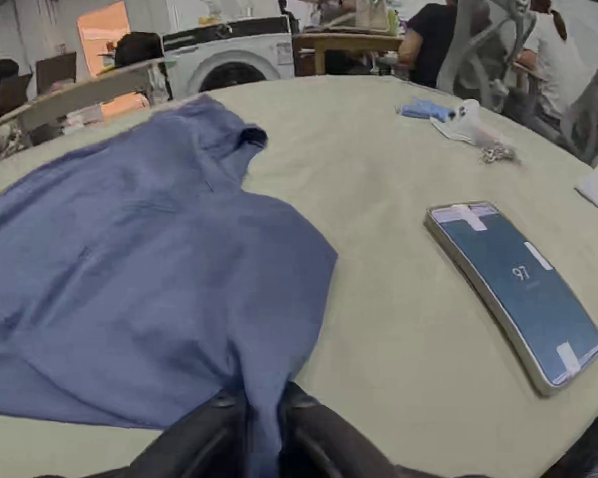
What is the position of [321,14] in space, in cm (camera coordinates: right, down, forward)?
(17.6, -129.0, 134.5)

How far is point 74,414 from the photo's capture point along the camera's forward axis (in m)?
0.088

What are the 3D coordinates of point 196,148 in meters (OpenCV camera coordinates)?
(-0.118, -0.109, 0.313)

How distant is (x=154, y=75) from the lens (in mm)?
1055

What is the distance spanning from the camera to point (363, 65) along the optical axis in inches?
62.59

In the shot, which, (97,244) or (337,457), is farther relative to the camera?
(97,244)

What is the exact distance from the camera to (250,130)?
339 millimetres

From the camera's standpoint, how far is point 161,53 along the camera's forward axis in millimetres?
1039

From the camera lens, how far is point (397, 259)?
0.178 m

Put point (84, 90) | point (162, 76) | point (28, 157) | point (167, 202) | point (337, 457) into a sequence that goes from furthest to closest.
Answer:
1. point (162, 76)
2. point (84, 90)
3. point (28, 157)
4. point (167, 202)
5. point (337, 457)

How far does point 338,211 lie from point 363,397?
0.142 meters

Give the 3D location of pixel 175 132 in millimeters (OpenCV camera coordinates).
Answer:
(-163, -149, 352)

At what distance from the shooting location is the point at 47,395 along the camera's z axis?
0.299 feet

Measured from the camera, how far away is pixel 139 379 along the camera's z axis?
0.103 meters

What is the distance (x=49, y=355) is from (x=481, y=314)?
0.241 m

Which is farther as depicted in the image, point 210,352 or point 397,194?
point 397,194

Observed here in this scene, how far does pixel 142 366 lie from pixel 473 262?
7.56 inches

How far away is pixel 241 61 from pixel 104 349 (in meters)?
1.370

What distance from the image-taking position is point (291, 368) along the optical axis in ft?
0.348

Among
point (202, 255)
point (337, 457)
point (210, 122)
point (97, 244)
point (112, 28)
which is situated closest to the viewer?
point (337, 457)

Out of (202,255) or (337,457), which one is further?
(202,255)

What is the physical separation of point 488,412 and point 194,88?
1452 millimetres

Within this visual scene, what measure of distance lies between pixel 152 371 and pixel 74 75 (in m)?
1.877
